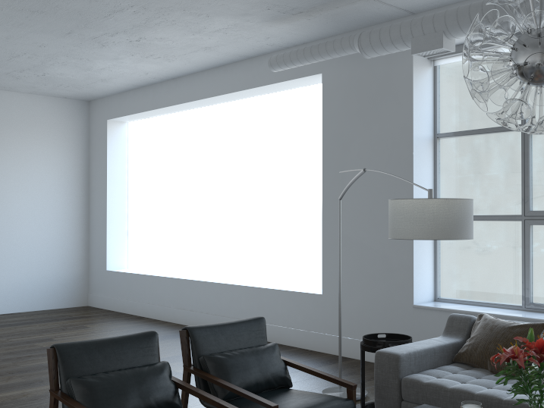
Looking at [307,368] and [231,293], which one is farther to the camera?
[231,293]

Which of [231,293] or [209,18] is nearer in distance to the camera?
[209,18]

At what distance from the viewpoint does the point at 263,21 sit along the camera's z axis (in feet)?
20.9

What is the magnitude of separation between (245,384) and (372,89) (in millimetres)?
3387

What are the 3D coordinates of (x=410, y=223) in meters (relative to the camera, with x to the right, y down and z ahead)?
(0.68, 0.09, 3.26)

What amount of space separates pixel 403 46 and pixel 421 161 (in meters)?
1.21

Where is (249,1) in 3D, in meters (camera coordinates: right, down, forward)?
(-0.18, -1.73, 5.79)

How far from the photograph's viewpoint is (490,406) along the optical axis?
3600mm

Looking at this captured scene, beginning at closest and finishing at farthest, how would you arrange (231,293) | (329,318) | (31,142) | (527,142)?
(527,142)
(329,318)
(231,293)
(31,142)

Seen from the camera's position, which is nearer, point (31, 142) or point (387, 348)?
point (387, 348)

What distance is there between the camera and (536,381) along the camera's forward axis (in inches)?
91.5

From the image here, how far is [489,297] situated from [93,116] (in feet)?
32.6

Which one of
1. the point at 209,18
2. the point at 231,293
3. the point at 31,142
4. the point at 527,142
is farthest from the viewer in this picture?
the point at 31,142

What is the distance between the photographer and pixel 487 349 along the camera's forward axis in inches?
166

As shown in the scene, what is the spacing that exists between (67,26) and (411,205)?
183 inches

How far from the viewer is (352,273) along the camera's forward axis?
6.58 meters

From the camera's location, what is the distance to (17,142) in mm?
10101

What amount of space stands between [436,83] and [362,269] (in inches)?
74.9

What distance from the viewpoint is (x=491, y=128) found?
19.1 ft

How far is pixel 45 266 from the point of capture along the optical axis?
1033cm

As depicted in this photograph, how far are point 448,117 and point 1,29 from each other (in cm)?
1211

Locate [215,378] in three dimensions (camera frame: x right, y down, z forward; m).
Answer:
(-0.33, 1.03, 3.98)

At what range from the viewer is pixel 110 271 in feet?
33.7
